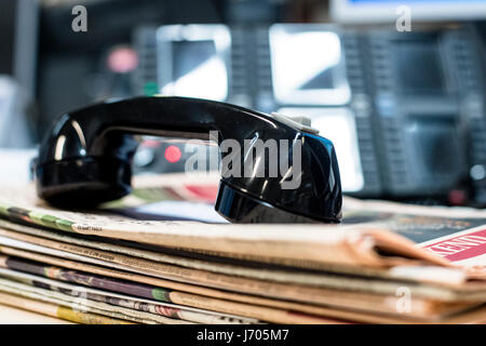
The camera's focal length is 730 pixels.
From the image, the width of the black telephone handset is estimated at 71 millimeters.
Lengthwise, the black telephone handset comes in at around 193 millimeters.
The distance between the lens and the black telephone handset is 446 millimeters.
Seen from the camera, the red light at pixel column 122, row 60 lies at a depth of 1328 millimeters.
